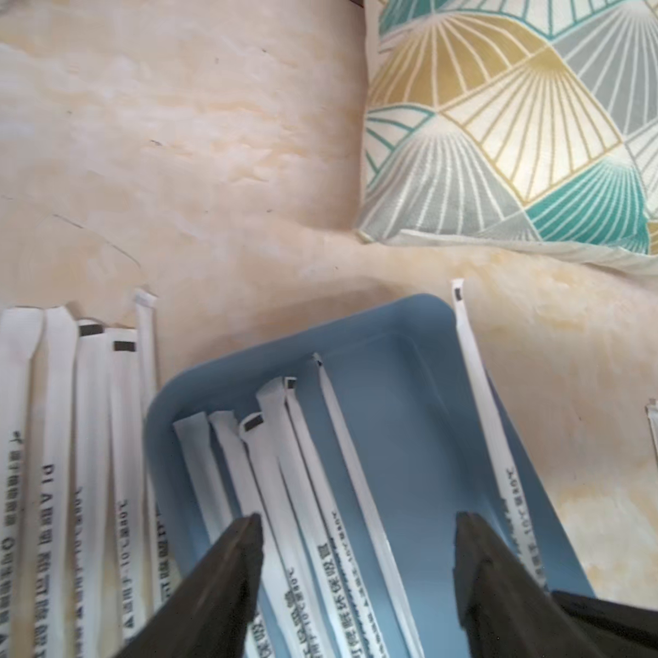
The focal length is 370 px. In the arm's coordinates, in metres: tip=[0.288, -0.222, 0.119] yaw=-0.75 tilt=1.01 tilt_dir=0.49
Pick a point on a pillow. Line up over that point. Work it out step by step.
Pillow: at (582, 131)
Where the gripper would land: (256, 529)
Error right in the image: about 0.128 m
Error up in the image: about 0.184 m
Image right, in the arm's axes = (cos(yaw), sin(yaw)) = (cos(-0.75), sin(-0.75)) = (0.732, -0.682)
Image up, in the arm's axes = (-sin(yaw), cos(yaw)) = (0.682, 0.732)
Move = error right * image right + error up * image up = 0.128 * (0.732, -0.682) + 0.184 * (0.682, 0.732) = (0.219, 0.047) m
Goal = tip + move = (0.288, -0.222) + (0.219, 0.047) = (0.507, -0.175) m
Length of the move = sqrt(0.219^2 + 0.047^2) = 0.224 m
Lined up before moving (within 0.02 m)? 0.224 >= 0.02, so no
